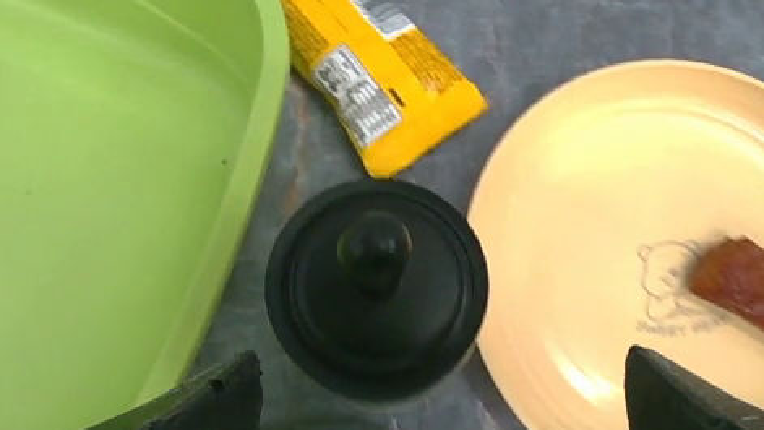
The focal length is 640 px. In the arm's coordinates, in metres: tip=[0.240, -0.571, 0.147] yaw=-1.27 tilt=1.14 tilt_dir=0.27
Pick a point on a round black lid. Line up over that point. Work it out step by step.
Round black lid: pixel (378, 273)
Going straight down, the gripper lands at: (435, 385)
Error right in the image ~ -0.015 m
Error up in the image ~ 0.022 m
Image right, in the arm's axes = (cos(yaw), sin(yaw)) = (cos(-1.27), sin(-1.27)) = (0.296, -0.955)
Image up, in the arm's axes = (-sin(yaw), cos(yaw)) = (0.955, 0.296)
Move = error right * image right + error up * image up = -0.015 * (0.296, -0.955) + 0.022 * (0.955, 0.296) = (0.017, 0.021) m
Target = tip + move = (0.240, -0.571) + (0.017, 0.021) = (0.257, -0.550) m
Distance to move = sqrt(0.017**2 + 0.021**2) = 0.027 m
Lined up to begin with (within 0.02 m)? 0.027 >= 0.02, so no
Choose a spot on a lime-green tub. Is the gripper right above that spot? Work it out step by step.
Lime-green tub: pixel (107, 57)
Going straight down, the gripper lands at: (435, 385)
Error right in the image ~ -0.147 m
Error up in the image ~ 0.160 m
Image right, in the arm's axes = (cos(yaw), sin(yaw)) = (cos(-1.27), sin(-1.27)) = (0.296, -0.955)
Image up, in the arm's axes = (-sin(yaw), cos(yaw)) = (0.955, 0.296)
Move = error right * image right + error up * image up = -0.147 * (0.296, -0.955) + 0.160 * (0.955, 0.296) = (0.109, 0.188) m
Target = tip + move = (0.240, -0.571) + (0.109, 0.188) = (0.349, -0.383) m
Distance to move = sqrt(0.109**2 + 0.188**2) = 0.217 m
Lined up (within 0.02 m)? 0.217 >= 0.02, so no
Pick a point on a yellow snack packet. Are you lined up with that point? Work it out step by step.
Yellow snack packet: pixel (399, 98)
Going straight down, the gripper lands at: (435, 385)
Error right in the image ~ -0.013 m
Error up in the image ~ 0.138 m
Image right, in the arm's axes = (cos(yaw), sin(yaw)) = (cos(-1.27), sin(-1.27)) = (0.296, -0.955)
Image up, in the arm's axes = (-sin(yaw), cos(yaw)) = (0.955, 0.296)
Move = error right * image right + error up * image up = -0.013 * (0.296, -0.955) + 0.138 * (0.955, 0.296) = (0.128, 0.053) m
Target = tip + move = (0.240, -0.571) + (0.128, 0.053) = (0.368, -0.518) m
Distance to move = sqrt(0.128**2 + 0.053**2) = 0.139 m
Lined up (within 0.02 m)? 0.139 >= 0.02, so no
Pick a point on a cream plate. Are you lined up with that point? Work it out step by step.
Cream plate: pixel (644, 163)
Going straight down, the gripper lands at: (435, 385)
Error right in the image ~ 0.104 m
Error up in the image ~ 0.116 m
Image right, in the arm's axes = (cos(yaw), sin(yaw)) = (cos(-1.27), sin(-1.27)) = (0.296, -0.955)
Image up, in the arm's axes = (-sin(yaw), cos(yaw)) = (0.955, 0.296)
Move = error right * image right + error up * image up = 0.104 * (0.296, -0.955) + 0.116 * (0.955, 0.296) = (0.142, -0.065) m
Target = tip + move = (0.240, -0.571) + (0.142, -0.065) = (0.382, -0.636) m
Distance to move = sqrt(0.142**2 + (-0.065)**2) = 0.156 m
Lined up (within 0.02 m)? 0.156 >= 0.02, so no
